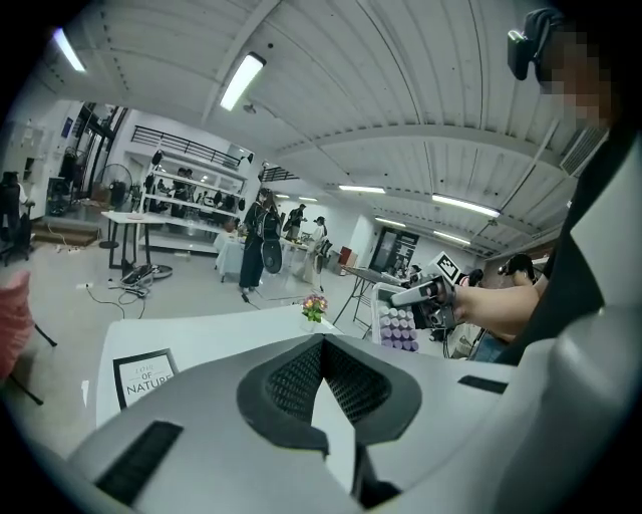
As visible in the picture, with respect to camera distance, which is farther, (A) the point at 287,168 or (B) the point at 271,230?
(A) the point at 287,168

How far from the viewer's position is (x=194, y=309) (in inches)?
54.45

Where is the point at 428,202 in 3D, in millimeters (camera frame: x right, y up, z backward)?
(2564, 1355, -3047)

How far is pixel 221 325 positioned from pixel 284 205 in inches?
231.43

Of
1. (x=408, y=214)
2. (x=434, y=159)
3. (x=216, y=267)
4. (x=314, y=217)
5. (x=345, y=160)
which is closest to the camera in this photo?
(x=434, y=159)

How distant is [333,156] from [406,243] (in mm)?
3692

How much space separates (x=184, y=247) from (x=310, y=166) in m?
3.652

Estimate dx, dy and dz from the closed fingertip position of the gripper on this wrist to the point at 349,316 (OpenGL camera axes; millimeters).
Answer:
(483, -949, -2396)

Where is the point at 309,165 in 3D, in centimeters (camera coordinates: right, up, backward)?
(-32.2, 256.8, -374.5)

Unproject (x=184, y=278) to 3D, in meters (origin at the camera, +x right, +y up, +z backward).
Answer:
(-2.045, -0.292, -1.797)

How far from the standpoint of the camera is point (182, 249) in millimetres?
2546

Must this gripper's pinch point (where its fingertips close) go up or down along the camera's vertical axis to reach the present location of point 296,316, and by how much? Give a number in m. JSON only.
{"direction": "down", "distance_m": 0.212}

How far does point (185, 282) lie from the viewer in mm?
1724

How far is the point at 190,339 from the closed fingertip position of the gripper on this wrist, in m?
0.478

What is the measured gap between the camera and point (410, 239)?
4760 millimetres

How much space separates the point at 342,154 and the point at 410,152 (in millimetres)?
1386

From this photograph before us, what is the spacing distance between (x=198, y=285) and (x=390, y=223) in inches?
215.58

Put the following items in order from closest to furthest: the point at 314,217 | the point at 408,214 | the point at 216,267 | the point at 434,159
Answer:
1. the point at 434,159
2. the point at 216,267
3. the point at 408,214
4. the point at 314,217

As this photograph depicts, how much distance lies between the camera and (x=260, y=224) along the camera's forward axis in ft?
6.050

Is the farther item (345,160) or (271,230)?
(345,160)

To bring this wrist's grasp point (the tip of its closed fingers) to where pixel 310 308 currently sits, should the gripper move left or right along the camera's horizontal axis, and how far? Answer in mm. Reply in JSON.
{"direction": "left", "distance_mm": 49}

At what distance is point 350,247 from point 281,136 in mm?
3882

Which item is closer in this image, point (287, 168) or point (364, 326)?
point (364, 326)

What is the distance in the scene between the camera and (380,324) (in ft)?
0.802

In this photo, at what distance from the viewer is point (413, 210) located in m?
4.244

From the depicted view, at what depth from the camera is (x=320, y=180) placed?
4.635 meters

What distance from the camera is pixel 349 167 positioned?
10.672 feet
